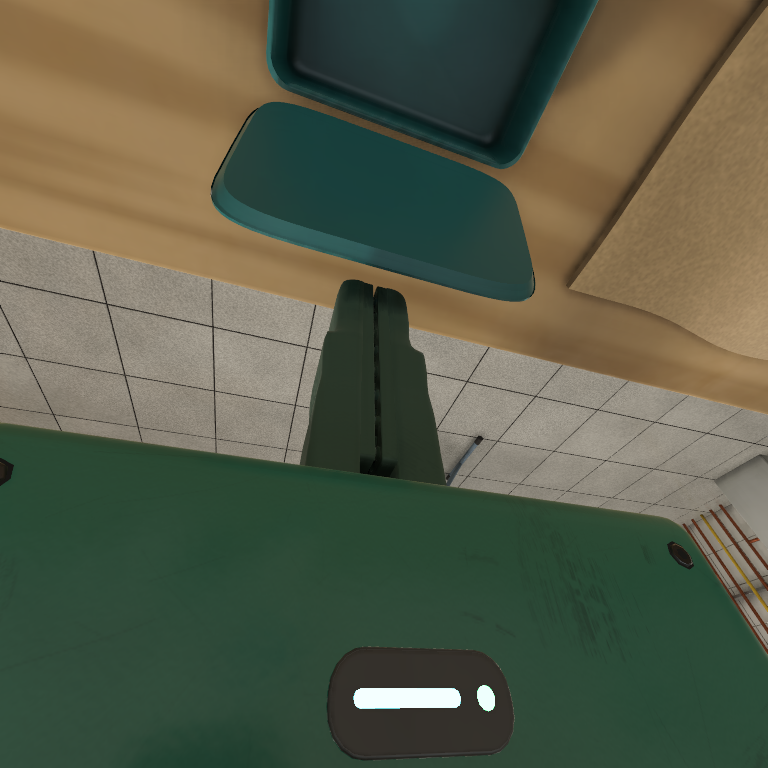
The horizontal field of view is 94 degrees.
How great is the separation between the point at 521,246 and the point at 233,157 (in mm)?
93

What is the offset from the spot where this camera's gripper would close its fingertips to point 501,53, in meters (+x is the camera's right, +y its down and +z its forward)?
(0.055, -0.096, 0.004)

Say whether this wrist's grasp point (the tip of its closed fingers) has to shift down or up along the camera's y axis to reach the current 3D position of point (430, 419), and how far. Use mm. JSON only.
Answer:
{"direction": "down", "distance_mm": 47}

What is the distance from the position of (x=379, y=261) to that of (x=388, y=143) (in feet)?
0.200

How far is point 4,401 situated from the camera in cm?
147.2

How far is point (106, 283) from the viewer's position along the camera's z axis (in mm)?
1126

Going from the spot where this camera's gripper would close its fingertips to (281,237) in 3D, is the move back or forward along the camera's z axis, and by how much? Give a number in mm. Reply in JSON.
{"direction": "back", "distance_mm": 47}

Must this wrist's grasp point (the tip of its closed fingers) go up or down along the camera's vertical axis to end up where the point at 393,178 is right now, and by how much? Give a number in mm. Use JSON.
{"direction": "up", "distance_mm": 29}

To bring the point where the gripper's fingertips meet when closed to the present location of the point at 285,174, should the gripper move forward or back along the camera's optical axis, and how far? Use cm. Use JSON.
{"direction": "back", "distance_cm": 3.9}

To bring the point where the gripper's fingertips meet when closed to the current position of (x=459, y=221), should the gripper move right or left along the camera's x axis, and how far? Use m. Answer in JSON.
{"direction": "right", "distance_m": 0.032}

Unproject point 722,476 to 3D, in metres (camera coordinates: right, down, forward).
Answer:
(1.948, 0.532, 2.048)

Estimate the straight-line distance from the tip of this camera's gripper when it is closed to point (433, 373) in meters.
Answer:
1.311

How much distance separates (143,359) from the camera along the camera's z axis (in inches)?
52.81

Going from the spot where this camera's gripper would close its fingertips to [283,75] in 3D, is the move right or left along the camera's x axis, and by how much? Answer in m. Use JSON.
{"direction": "left", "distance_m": 0.030}

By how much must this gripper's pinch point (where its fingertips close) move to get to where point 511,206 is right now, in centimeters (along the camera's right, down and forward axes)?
(5.4, -2.7, -0.8)

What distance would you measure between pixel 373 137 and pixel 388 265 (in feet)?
0.204

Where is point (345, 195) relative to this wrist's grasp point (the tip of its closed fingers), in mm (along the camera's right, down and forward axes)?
(-5, -17, -35)

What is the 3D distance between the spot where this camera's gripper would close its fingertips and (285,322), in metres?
1.170

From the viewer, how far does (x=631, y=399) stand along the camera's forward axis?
1.578m

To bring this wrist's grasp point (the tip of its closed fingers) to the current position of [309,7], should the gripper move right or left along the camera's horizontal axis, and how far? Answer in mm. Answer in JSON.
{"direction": "left", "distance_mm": 21}
